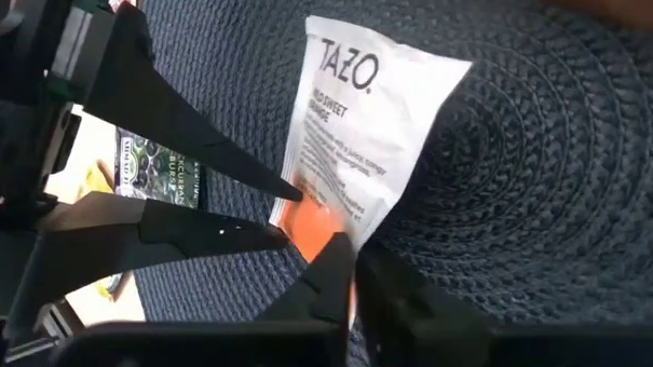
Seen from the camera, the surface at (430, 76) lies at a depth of 89 mm.
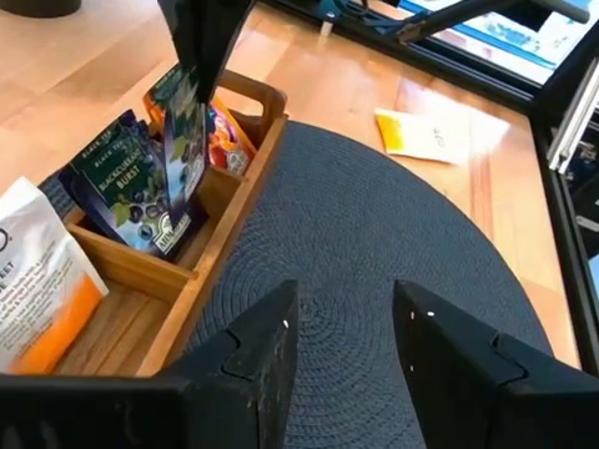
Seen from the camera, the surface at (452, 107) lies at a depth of 501 mm.
